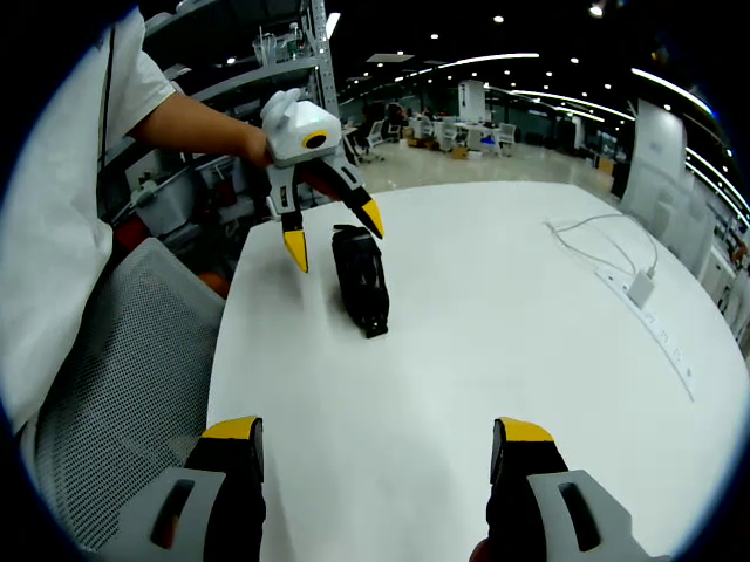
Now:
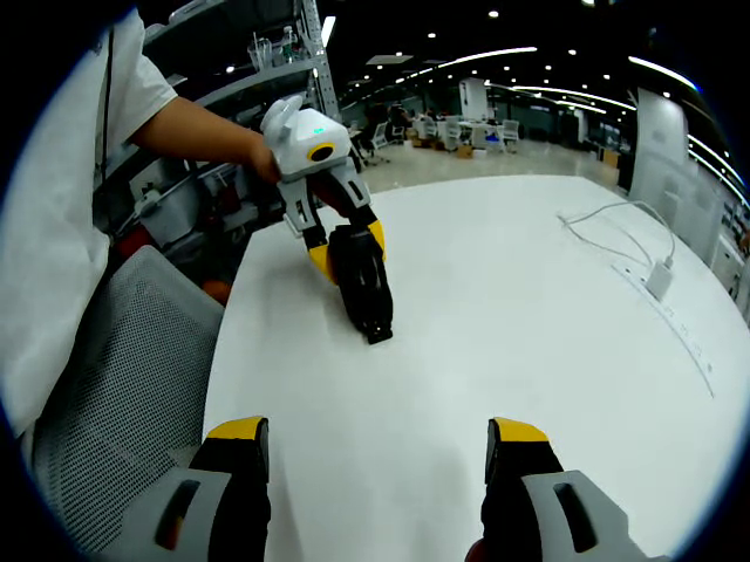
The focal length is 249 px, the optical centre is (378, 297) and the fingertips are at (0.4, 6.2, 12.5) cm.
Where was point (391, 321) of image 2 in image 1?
[387, 318]
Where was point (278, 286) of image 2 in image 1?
[276, 281]
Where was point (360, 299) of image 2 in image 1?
[359, 296]
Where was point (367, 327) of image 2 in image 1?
[365, 322]
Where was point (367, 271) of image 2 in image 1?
[368, 272]
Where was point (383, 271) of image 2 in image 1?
[382, 271]
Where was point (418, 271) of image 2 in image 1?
[414, 272]
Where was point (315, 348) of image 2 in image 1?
[313, 344]
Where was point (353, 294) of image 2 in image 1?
[352, 291]
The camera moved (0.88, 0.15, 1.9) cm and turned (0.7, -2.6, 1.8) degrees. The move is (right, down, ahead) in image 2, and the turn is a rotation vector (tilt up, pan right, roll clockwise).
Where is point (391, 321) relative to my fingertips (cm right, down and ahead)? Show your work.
Same point in image 1: (387, 318)
Lens distortion: small
Corrected for the turn = (387, 318) rotated by (-0.7, 2.6, -1.8) degrees = (399, 321)
Shift in x = 399 - 391 = 8 px, too small to triangulate
Depth by eye ~ 23.6 cm
Right of the camera = (x - centre x) * depth / focal length = (391 - 378) * 23.6 / 249 = 1.2 cm
Down from the camera = (y - centre y) * depth / focal length = (321 - 297) * 23.6 / 249 = 2.3 cm
From the fingertips = (right, down, depth) - fingertips = (1.2, 2.3, 23.6) - (0.4, 6.2, 12.5) = (0.8, -3.9, 11.1) cm
Between the fingers? no
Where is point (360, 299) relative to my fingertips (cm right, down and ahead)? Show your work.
Same point in image 1: (359, 296)
Lens distortion: small
Corrected for the turn = (359, 296) rotated by (-0.7, 2.6, -1.8) degrees = (370, 299)
Shift in x = 370 - 360 = 10 px
Pixels from centre = 370 - 378 = -8 px
Depth = (focal length * move right - pixels from centre * move ahead) / shift = (249 * 0.88 - (-8) * 1.9) / 10 = (219.12 - (-15.2)) / 10 = 234.32 / 10 = 23.4 cm
Right of the camera = (x - centre x) * depth / focal length = (360 - 378) * 23.4 / 249 = -1.7 cm
Down from the camera = (y - centre y) * depth / focal length = (299 - 297) * 23.4 / 249 = 0.2 cm
From the fingertips = (right, down, depth) - fingertips = (-1.7, 0.2, 23.4) - (0.4, 6.2, 12.5) = (-2.1, -6.0, 10.9) cm
Between the fingers? no
